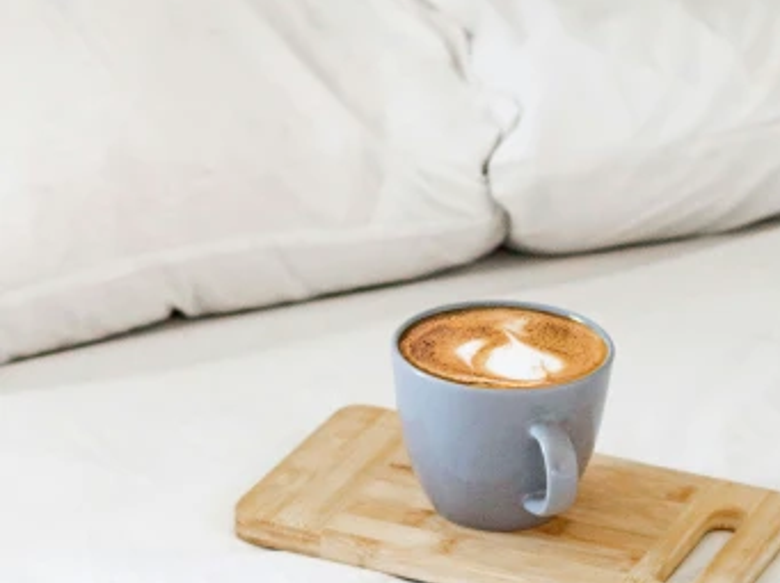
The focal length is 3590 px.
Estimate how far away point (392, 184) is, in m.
1.833
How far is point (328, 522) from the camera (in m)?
1.546
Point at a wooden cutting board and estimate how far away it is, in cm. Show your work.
Location: (524, 565)
Edge pixels: (245, 497), (767, 561)
Size in the image = sqrt((767 - 245)^2 + (561 - 497)^2) = 526 px
Physical size: about 22.6 cm
Depth = focal length * physical size / size in the image = 3590 * 22.6 / 526 = 154.2 cm
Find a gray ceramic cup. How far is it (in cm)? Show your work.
Location: (499, 433)
Edge pixels: (399, 412), (591, 453)
Size in the image = sqrt((591 - 399)^2 + (453 - 412)^2) = 196 px
Physical size: about 8.3 cm
Depth = focal length * physical size / size in the image = 3590 * 8.3 / 196 = 152.0 cm
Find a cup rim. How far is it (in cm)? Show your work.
Location: (499, 307)
Edge pixels: (392, 337), (614, 346)
Size in the image = sqrt((614 - 392)^2 + (346 - 337)^2) = 222 px
Physical size: about 9.8 cm
Depth = focal length * physical size / size in the image = 3590 * 9.8 / 222 = 158.5 cm
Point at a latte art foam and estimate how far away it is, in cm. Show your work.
Location: (504, 346)
Edge pixels: (399, 344), (607, 350)
Size in the image = sqrt((607 - 399)^2 + (350 - 344)^2) = 208 px
Physical size: about 9.1 cm
Depth = focal length * physical size / size in the image = 3590 * 9.1 / 208 = 157.1 cm
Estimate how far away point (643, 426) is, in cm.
167.7
